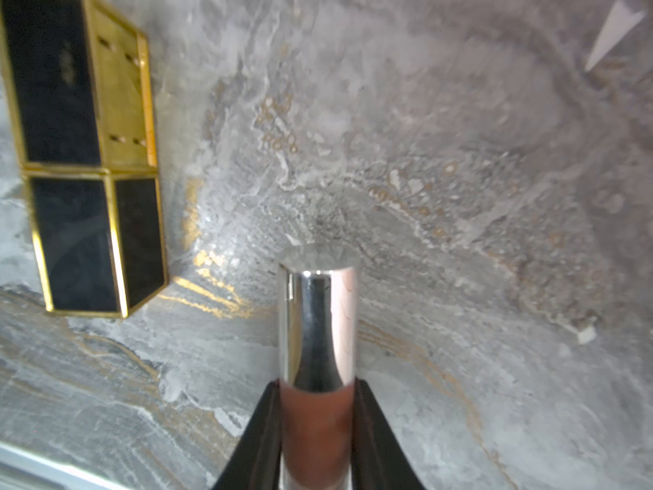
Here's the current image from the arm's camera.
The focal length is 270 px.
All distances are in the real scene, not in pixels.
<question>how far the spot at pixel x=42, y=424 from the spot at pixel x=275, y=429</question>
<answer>4.4 in</answer>
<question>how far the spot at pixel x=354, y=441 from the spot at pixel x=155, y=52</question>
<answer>4.9 in</answer>
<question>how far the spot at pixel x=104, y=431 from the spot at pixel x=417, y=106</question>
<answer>6.5 in</answer>
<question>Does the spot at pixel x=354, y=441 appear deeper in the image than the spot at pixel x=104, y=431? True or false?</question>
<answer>False</answer>
